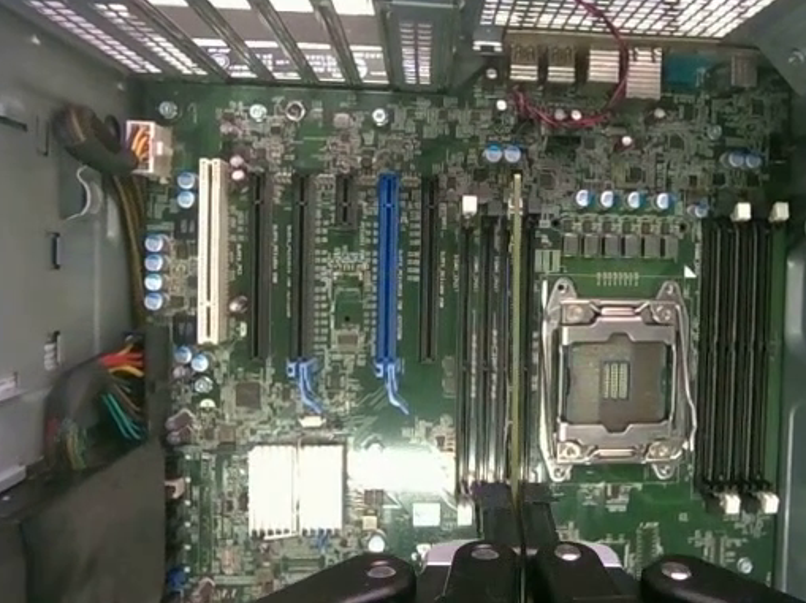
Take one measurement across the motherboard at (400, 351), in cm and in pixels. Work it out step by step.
Real span ≈ 30.3 cm
Edge pixels: (173, 356), (779, 345)
Span in pixels = √((779 - 173)² + (356 - 345)²) = 606 px
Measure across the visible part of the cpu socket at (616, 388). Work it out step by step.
Real span ≈ 8.3 cm
Edge pixels: (616, 299), (616, 462)
Span in pixels = 462 - 299 = 163 px
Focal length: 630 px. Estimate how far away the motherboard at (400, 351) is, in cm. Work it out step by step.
Distance = focal length × real span / span in pixels = 630 × 30.3 / 606 = 31.5 cm
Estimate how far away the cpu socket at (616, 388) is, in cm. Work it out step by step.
Distance = focal length × real span / span in pixels = 630 × 8.3 / 163 = 32.1 cm
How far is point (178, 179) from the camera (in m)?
0.292
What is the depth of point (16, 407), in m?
0.216
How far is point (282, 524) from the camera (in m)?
0.300
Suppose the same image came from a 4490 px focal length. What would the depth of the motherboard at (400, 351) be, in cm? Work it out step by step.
Distance = focal length × real span / span in pixels = 4490 × 30.3 / 606 = 224.5 cm
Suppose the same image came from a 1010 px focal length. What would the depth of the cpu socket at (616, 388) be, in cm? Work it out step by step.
Distance = focal length × real span / span in pixels = 1010 × 8.3 / 163 = 51.4 cm
